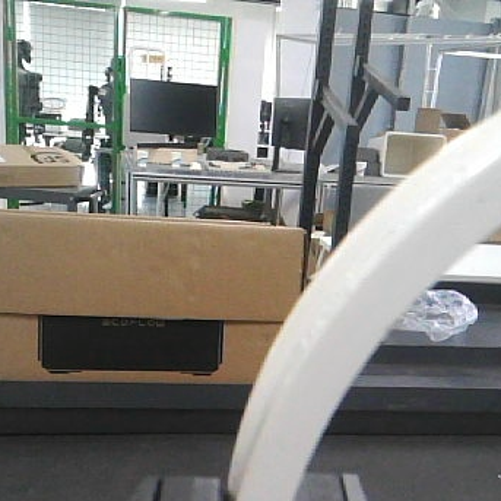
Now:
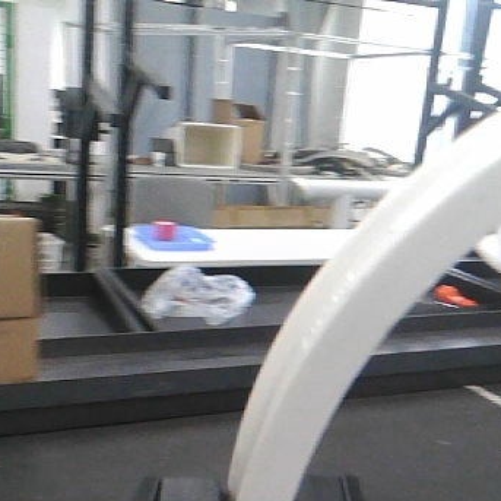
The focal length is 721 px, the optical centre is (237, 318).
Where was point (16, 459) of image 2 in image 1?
hidden
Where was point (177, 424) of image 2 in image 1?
[421, 438]
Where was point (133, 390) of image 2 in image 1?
[382, 401]
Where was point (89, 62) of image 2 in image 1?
[324, 74]
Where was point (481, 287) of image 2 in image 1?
out of view
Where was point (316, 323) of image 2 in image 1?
moved
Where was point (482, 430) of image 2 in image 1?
out of view
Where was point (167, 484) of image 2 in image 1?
on the gripper
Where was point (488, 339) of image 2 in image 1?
out of view
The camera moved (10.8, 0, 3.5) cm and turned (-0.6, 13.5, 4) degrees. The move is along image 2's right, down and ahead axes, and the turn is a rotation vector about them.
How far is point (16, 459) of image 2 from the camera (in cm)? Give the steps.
Same point in image 1: hidden, so can't triangulate
Depth ≈ 89.2 cm
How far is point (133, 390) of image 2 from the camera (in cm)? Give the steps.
Same point in image 1: (382, 401)
Lens distortion: small
Without the rotation = (382, 401) rotated by (0.6, -13.5, -4) degrees = (215, 388)
Parallax in x = 215 - 133 = 82 px
Pixels from centre = 215 - 237 = -22 px
Depth = (focal length * move right - pixels from centre * move ahead) / parallax = (721 * 10.8 - (-22) * 3.5) / 82 = (7786.8 - (-77)) / 82 = 7863.8 / 82 = 95.9 cm
